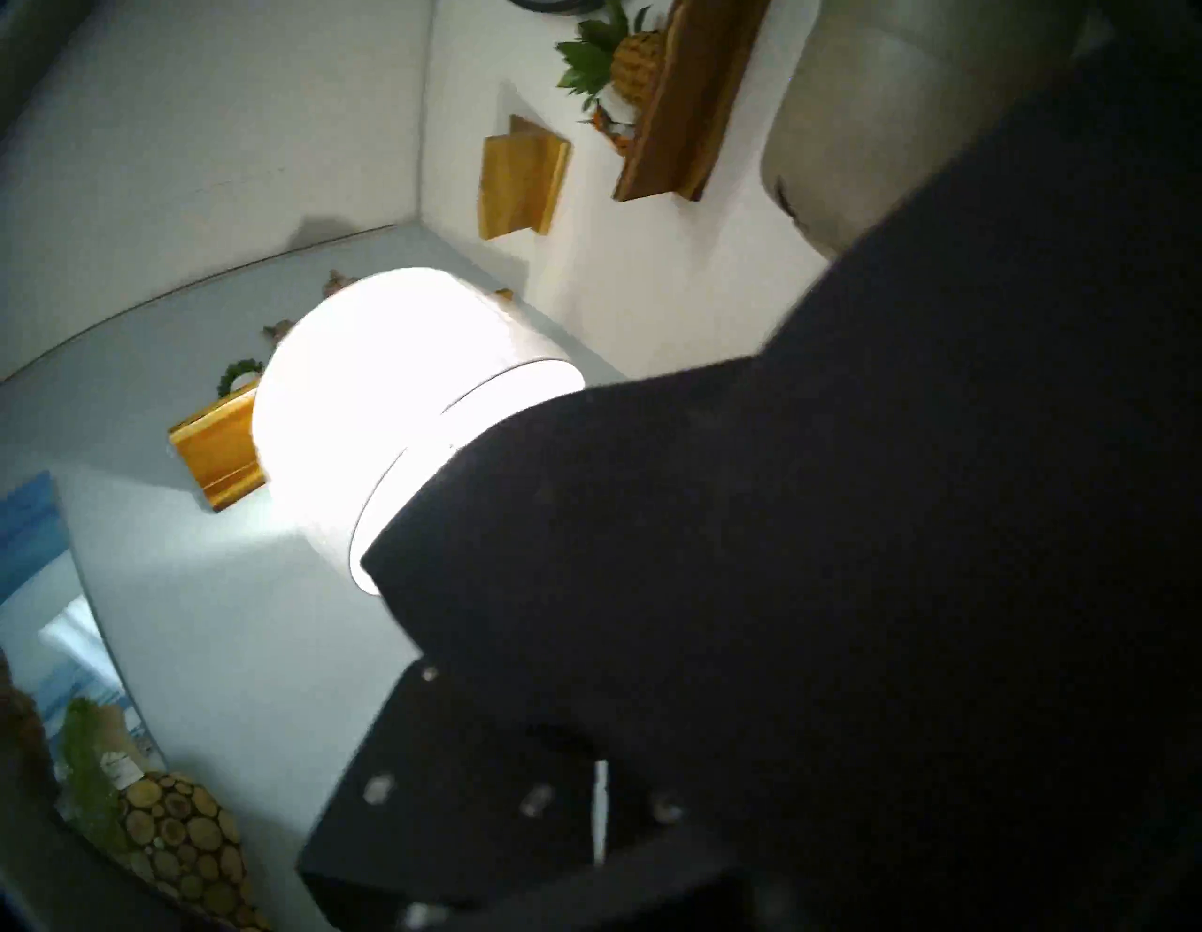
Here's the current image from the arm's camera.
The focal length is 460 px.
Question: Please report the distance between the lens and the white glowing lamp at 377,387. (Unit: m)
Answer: 0.51 m

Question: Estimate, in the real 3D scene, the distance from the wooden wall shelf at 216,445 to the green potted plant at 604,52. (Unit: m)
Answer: 1.19 m

